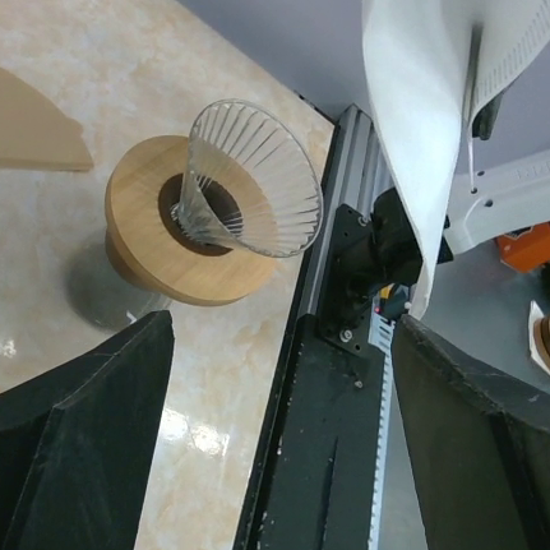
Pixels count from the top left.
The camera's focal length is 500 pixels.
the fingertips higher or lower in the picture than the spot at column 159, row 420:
Higher.
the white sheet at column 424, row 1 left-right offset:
Right: 1.3 inches.
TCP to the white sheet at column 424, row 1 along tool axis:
1.5 inches.
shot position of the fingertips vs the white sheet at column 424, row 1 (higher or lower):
Lower.
